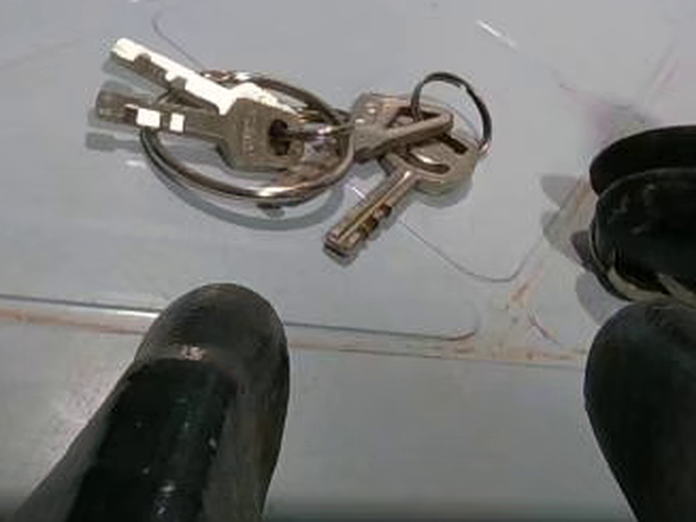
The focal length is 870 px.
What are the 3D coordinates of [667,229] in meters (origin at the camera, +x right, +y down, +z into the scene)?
(0.062, -0.006, 0.165)

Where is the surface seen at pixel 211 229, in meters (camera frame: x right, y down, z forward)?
(-0.025, -0.006, 0.159)

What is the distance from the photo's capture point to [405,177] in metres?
0.187

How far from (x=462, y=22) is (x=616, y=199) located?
0.112 metres

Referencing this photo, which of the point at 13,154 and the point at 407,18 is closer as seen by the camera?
the point at 13,154

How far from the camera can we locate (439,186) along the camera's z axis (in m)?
0.188

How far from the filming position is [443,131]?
20.2cm

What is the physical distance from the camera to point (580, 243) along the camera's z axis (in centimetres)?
19.2

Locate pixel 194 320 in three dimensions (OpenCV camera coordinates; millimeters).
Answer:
(-16, 6, 93)

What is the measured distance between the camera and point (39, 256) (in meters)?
0.141

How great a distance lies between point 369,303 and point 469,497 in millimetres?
41

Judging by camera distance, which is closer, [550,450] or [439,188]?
[550,450]

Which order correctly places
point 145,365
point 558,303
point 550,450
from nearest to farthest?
point 145,365 → point 550,450 → point 558,303

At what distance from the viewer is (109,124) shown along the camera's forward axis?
172 mm

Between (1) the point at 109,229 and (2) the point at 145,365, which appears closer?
(2) the point at 145,365

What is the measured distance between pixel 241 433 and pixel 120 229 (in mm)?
81

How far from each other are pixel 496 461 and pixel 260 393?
63mm

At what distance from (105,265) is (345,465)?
0.052 m

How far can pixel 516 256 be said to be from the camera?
0.181 metres

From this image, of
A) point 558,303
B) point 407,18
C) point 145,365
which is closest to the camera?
point 145,365

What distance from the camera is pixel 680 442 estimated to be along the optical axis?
81 millimetres

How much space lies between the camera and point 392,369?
0.147 m

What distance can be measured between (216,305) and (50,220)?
0.063 m
